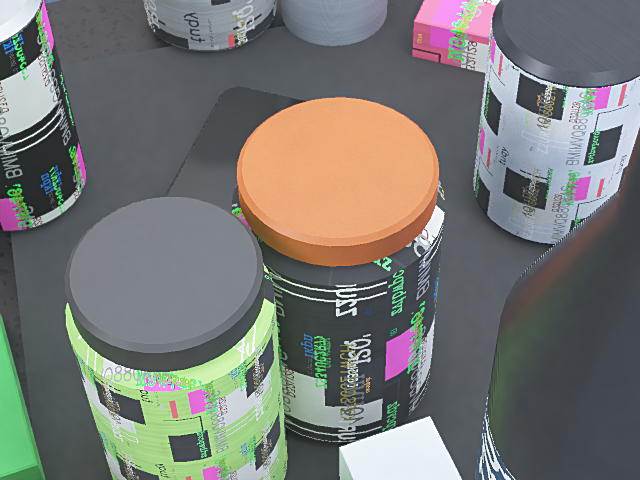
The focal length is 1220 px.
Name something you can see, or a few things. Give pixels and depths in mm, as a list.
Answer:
- jar [346,259]: 421 mm

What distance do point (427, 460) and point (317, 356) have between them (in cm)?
5.8

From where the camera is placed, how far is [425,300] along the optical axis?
18.21 inches

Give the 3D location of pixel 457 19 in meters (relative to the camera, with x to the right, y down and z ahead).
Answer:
(0.073, -0.117, 0.649)

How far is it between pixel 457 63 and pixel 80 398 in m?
0.27

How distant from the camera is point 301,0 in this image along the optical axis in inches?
25.93

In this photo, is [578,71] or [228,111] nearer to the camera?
[578,71]

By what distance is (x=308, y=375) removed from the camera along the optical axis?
475 mm

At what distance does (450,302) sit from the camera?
56.2 centimetres

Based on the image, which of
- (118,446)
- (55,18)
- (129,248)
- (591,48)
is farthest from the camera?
(55,18)

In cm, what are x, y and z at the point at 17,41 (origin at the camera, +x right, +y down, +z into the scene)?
(-12.7, -8.3, 51.2)

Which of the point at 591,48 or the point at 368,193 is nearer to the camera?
the point at 368,193

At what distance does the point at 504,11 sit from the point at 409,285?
0.15 metres

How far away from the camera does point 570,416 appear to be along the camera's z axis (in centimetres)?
30.0

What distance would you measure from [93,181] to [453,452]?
0.758 feet

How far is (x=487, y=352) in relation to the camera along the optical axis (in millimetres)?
544

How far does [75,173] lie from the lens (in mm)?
592

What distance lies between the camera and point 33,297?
569 millimetres
